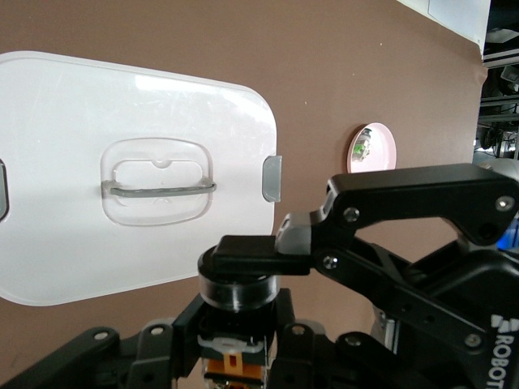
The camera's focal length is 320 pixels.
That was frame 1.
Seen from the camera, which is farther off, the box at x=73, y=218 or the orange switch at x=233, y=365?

the box

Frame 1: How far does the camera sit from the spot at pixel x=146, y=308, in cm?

51.8 cm

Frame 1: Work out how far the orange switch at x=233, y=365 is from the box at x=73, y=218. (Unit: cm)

25.6 cm

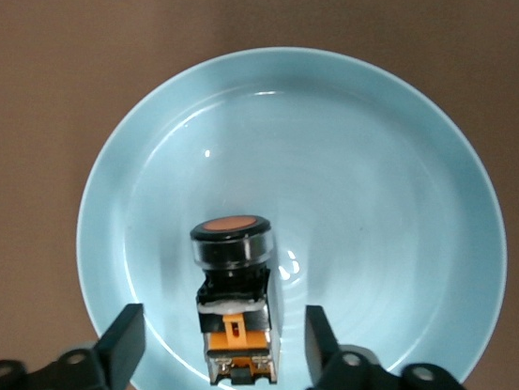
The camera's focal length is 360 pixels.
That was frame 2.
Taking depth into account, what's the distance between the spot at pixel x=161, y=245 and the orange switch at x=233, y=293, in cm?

5.4 cm

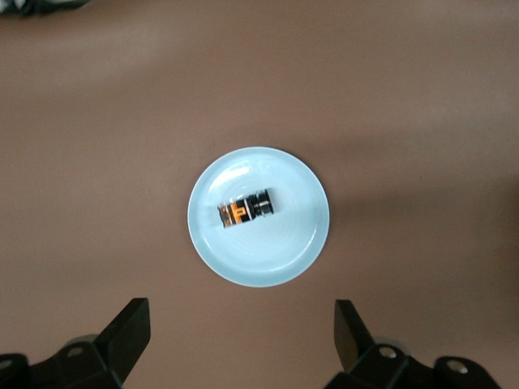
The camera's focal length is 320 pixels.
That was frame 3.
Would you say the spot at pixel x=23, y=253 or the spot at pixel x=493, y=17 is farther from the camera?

the spot at pixel x=23, y=253

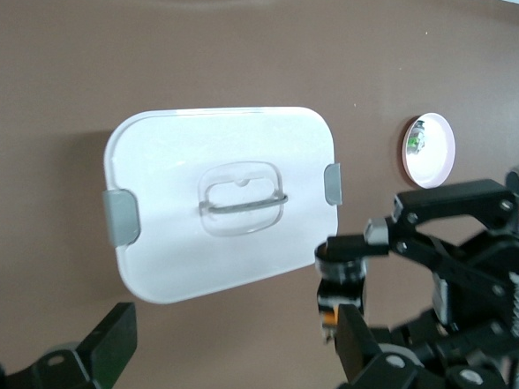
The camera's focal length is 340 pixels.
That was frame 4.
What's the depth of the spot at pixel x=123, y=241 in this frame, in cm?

39.1 cm

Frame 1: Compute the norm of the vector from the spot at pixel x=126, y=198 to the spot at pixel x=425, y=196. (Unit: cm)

30.5 cm

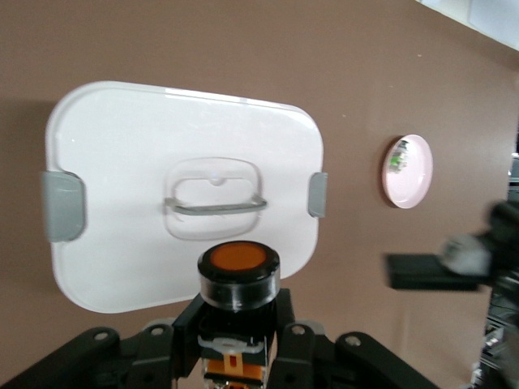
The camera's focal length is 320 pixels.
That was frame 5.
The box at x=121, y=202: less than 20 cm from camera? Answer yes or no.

no

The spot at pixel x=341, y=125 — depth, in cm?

65.9 cm

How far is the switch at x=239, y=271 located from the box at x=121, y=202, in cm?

23.7 cm

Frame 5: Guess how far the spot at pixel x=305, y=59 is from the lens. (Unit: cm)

59.0 cm

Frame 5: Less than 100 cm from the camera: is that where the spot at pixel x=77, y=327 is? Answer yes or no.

yes

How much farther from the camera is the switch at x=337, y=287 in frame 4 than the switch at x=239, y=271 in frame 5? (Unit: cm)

9.9 cm

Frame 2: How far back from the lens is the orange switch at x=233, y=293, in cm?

14.0 cm

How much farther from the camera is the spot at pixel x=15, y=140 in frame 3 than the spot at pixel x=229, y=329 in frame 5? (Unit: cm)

31.4 cm

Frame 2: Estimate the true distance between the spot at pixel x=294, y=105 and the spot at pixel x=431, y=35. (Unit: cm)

6.5 cm

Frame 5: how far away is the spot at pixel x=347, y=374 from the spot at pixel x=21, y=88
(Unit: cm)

46.6 cm

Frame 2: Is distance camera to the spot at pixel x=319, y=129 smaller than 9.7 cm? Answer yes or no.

no

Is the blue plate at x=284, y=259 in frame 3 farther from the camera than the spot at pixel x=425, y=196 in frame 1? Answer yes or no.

yes

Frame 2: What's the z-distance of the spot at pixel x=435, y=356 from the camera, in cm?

16.7 cm

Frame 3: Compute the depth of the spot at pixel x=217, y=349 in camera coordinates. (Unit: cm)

45.6 cm

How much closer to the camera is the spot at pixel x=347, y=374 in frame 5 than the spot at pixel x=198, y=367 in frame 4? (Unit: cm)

51.1 cm

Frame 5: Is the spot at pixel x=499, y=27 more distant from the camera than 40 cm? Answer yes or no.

yes

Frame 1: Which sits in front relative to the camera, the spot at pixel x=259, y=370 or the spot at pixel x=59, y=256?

the spot at pixel x=259, y=370

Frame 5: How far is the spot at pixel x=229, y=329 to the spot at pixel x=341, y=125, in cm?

60.1 cm

